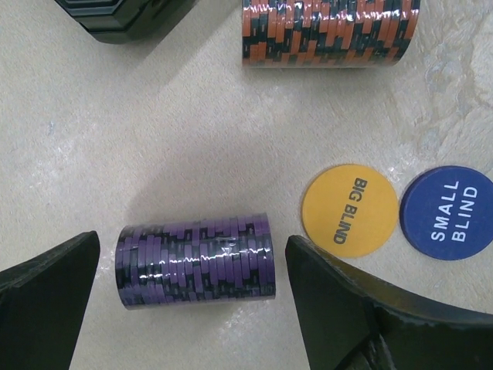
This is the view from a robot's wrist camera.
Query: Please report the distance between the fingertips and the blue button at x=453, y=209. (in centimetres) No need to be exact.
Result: That's about 13 centimetres.
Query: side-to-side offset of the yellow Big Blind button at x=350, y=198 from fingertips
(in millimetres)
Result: Maybe 79 millimetres right.
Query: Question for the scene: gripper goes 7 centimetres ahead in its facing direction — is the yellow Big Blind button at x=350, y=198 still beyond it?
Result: No.
